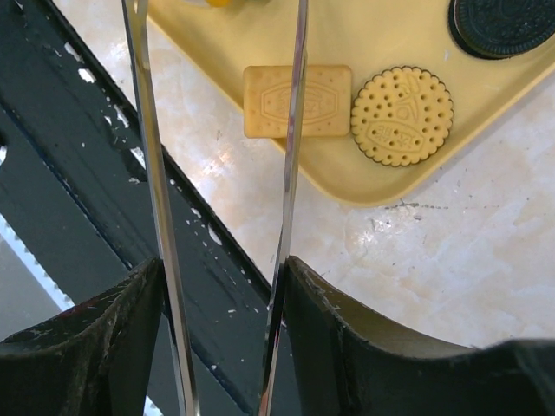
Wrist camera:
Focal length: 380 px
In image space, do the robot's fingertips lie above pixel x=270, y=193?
No.
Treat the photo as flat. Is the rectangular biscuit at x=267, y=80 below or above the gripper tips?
The rectangular biscuit at x=267, y=80 appears above the gripper tips in the photo.
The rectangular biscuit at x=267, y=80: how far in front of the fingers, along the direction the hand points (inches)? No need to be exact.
3 inches along the approach axis.
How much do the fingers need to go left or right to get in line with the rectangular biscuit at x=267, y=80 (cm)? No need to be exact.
2 centimeters to the right.
